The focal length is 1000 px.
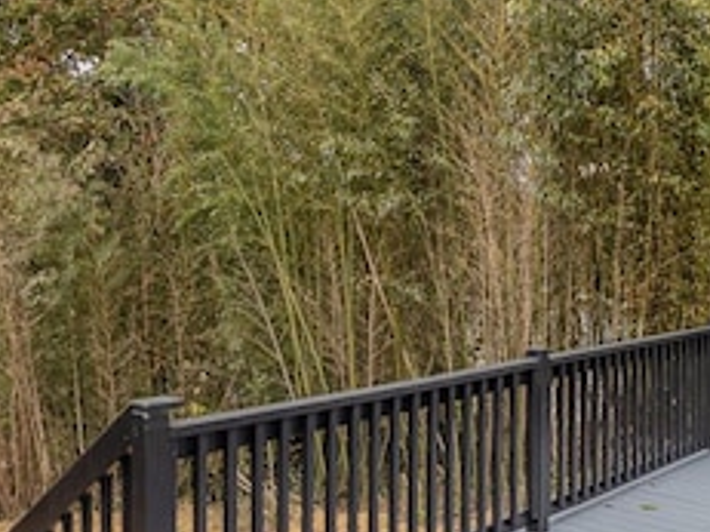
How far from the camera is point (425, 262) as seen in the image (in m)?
5.11

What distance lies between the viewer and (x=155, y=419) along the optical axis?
99.0 inches

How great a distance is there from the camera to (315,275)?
5.18 meters

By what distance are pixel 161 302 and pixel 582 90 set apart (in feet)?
10.4

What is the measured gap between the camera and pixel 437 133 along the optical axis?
15.9 ft

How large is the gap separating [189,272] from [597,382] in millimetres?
2940

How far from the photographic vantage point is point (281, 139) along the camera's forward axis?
16.2ft

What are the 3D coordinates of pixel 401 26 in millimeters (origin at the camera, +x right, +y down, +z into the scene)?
(223, -1132, 4781)

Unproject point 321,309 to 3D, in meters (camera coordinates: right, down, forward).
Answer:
(-0.17, 0.23, 5.20)

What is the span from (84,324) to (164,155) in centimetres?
122

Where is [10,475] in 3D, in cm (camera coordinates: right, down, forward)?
(-223, 136, 648)

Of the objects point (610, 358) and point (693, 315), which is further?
point (693, 315)

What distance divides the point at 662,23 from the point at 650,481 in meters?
2.15

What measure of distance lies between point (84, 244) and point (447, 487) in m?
3.42

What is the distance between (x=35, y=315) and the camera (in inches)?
245

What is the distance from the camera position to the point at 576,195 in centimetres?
473

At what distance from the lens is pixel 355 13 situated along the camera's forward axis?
4.63m

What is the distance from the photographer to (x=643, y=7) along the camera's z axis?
4.57m

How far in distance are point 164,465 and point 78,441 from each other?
434 centimetres
